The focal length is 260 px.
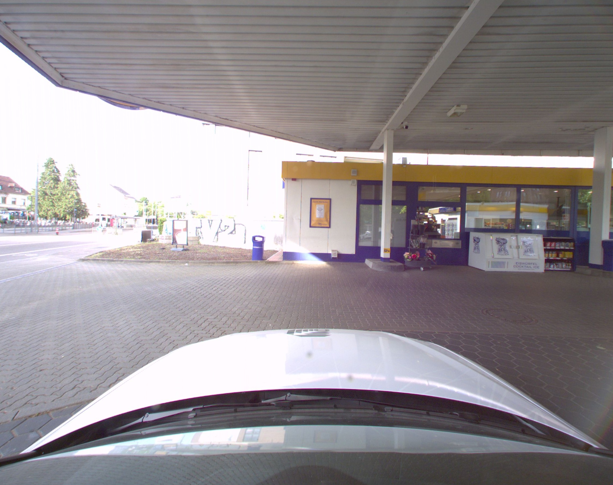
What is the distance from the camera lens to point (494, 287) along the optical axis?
21.0ft

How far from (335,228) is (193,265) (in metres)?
5.32

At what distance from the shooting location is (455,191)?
10.9 metres

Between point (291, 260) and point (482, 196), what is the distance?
31.6ft

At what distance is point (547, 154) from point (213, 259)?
1401 cm

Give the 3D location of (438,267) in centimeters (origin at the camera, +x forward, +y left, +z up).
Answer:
(874, -440, -81)

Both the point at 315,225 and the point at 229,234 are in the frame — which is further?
the point at 229,234

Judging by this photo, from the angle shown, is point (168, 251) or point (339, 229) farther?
point (168, 251)

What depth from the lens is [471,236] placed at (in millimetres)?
9040

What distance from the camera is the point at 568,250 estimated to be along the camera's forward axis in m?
8.76

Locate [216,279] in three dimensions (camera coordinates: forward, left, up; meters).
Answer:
(7.09, 2.44, -0.98)

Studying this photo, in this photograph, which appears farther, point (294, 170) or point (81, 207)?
point (81, 207)

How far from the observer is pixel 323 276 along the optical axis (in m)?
7.23

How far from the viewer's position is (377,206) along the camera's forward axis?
9344 millimetres

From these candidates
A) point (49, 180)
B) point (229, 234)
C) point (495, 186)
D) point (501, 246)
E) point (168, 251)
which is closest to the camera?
point (501, 246)

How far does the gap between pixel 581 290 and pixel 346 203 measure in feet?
21.1

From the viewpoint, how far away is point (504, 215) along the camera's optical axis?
1382 cm

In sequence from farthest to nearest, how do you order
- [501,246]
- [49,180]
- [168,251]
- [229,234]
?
[49,180], [229,234], [168,251], [501,246]

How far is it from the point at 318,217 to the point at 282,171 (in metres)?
2.08

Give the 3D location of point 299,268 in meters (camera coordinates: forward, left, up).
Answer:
(8.36, 0.22, -0.81)

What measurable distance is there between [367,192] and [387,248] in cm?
221

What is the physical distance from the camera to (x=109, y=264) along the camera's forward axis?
10.1 meters

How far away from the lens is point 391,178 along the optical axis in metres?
9.11
